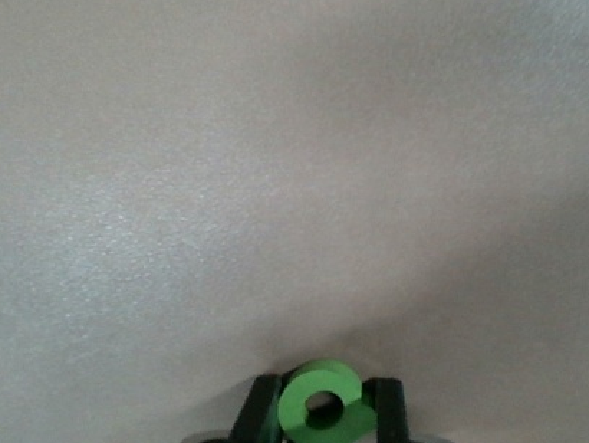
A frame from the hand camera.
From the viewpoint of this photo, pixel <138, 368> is 16cm away.
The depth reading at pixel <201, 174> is 15cm.
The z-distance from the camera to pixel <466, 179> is 14cm.
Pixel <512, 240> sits 14cm from the camera.
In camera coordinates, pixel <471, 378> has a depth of 15cm.
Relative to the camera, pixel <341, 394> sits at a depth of 15cm.
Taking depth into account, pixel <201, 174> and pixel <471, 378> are 9cm apart.
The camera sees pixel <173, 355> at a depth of 16cm.
